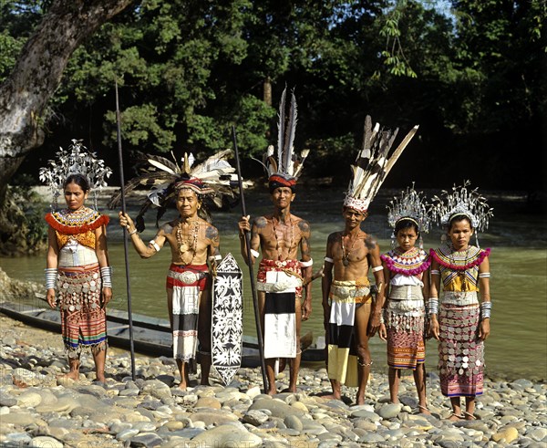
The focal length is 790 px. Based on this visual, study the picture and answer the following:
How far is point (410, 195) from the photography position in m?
6.59

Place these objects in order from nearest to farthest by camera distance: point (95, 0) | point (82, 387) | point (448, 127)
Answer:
point (82, 387) < point (95, 0) < point (448, 127)

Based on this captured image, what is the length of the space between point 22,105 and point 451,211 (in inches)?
225

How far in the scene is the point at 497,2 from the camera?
20.2 metres

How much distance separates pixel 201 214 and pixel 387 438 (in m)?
2.54

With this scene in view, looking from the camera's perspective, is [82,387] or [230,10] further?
[230,10]

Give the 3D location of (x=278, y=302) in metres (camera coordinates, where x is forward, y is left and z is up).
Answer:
(6.49, -0.04, -0.65)

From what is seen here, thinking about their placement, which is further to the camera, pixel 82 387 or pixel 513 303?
pixel 513 303

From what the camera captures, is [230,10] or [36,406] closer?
[36,406]

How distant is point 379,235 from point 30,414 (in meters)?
19.0

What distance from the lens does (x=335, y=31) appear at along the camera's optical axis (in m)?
32.0

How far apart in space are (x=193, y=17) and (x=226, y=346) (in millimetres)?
9803

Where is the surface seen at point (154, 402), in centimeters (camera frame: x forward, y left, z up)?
(561, 85, -127)

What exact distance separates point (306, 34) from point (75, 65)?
8.77 m

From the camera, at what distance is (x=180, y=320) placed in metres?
6.46

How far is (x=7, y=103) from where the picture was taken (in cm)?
962

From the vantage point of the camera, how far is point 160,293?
14.6 metres

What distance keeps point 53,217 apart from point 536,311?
9401 millimetres

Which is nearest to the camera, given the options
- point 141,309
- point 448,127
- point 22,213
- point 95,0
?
point 95,0

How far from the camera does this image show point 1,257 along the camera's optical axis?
58.5ft

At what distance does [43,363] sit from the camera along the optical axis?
26.1ft

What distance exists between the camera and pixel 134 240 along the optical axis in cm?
621

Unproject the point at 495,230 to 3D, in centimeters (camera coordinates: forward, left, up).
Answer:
(2488, -700, -20)
